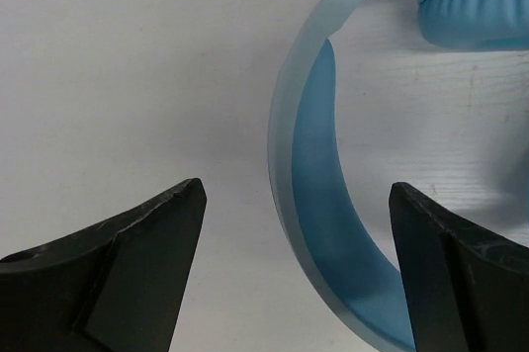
Query: How far do I need to slide sideways to line up with the curved headband located at (x=302, y=133)? [mm]
Result: The off-center distance of the curved headband located at (x=302, y=133) from the gripper centerline is 3 millimetres right.
Query: Report the distance the curved headband located at (x=302, y=133) lies ahead of the fingertips along the gripper's heading. [mm]
Result: Moving straight along its axis, the tool tip reaches the level of the curved headband located at (x=302, y=133) after 11 millimetres.
